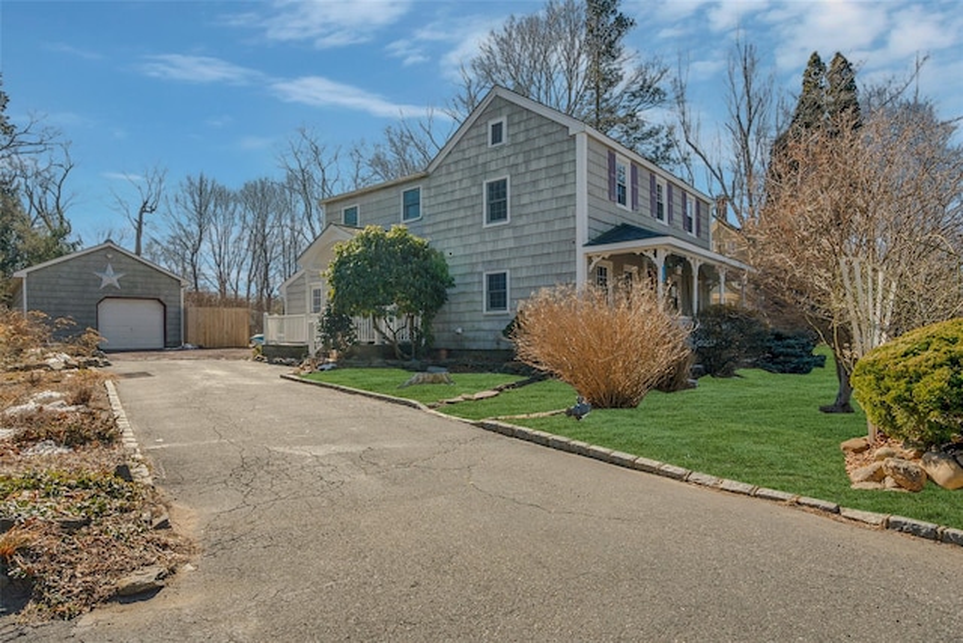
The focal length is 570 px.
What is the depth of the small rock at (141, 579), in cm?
335.7
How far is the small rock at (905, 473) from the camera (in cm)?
505.7
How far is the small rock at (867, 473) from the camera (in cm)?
524.2
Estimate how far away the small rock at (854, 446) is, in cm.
616.4
